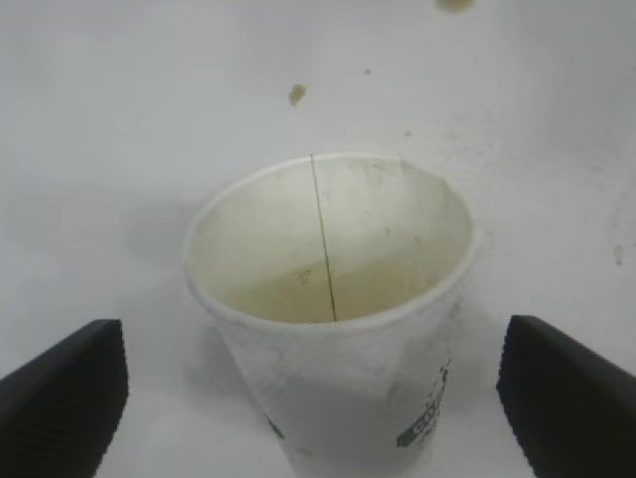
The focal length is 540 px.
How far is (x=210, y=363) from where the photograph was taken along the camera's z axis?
0.973 ft

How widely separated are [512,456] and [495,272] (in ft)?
0.329

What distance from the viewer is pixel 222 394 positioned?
1.003 ft

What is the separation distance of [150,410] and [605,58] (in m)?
0.301

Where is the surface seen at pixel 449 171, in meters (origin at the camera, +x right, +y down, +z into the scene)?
(0.050, -0.026, 0.203)

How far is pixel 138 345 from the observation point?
309 millimetres

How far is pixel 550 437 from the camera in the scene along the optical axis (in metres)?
0.104

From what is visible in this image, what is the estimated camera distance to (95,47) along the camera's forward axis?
0.724 feet

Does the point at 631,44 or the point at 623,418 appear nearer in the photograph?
the point at 623,418

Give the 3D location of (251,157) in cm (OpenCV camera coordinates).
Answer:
(-2.8, -3.4, 22.7)

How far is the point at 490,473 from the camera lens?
26.7 centimetres

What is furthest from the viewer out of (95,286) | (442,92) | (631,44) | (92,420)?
(95,286)

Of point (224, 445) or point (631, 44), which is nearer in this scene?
point (631, 44)

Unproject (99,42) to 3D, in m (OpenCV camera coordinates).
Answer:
(-0.089, -0.080, 0.219)

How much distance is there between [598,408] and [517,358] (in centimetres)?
2.9

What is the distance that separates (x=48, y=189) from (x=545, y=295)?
0.778 feet

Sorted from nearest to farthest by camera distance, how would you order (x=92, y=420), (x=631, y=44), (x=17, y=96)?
(x=92, y=420) → (x=631, y=44) → (x=17, y=96)

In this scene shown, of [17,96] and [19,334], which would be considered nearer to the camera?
[17,96]

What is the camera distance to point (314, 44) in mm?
196

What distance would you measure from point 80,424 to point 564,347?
0.303 ft

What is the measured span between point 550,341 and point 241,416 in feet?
0.780

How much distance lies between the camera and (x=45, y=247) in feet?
0.963

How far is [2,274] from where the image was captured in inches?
12.46
